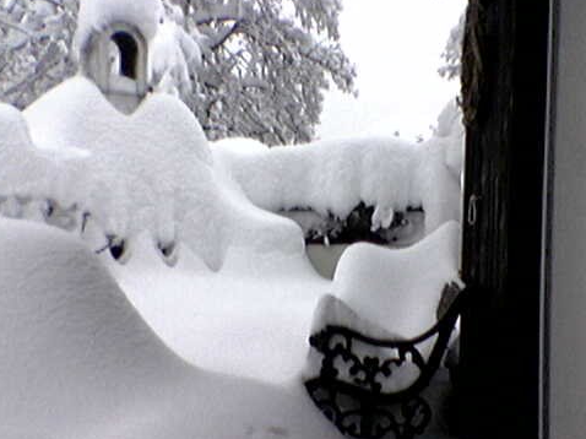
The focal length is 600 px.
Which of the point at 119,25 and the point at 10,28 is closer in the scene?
the point at 119,25

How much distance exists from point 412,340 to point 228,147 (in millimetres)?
4985

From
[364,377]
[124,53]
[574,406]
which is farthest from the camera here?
[124,53]

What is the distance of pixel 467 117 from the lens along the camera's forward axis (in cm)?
238

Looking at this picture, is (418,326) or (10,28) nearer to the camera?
(418,326)

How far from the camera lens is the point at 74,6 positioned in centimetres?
1279

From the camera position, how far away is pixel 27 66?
1360 cm

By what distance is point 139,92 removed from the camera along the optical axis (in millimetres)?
6863

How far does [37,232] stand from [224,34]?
13145 millimetres

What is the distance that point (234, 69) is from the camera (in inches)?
560

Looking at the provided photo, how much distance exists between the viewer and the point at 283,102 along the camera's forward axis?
14.3 metres

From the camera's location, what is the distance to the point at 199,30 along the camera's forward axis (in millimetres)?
14154

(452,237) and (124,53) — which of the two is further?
(124,53)

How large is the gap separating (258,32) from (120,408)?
13.4m

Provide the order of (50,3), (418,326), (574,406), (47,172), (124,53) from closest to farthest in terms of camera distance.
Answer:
(574,406) < (418,326) < (47,172) < (124,53) < (50,3)

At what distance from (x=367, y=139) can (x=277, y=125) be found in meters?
8.99

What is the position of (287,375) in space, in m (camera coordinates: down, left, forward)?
(0.58, 0.02, 2.19)

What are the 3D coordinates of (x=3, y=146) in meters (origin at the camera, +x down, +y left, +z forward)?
(-0.54, 2.16, 4.58)

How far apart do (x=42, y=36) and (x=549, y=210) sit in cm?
1348

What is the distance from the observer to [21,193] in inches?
183

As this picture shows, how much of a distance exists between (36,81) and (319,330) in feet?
43.0

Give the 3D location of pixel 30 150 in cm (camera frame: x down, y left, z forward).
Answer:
(-52, 200, 467)

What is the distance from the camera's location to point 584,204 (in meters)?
1.40
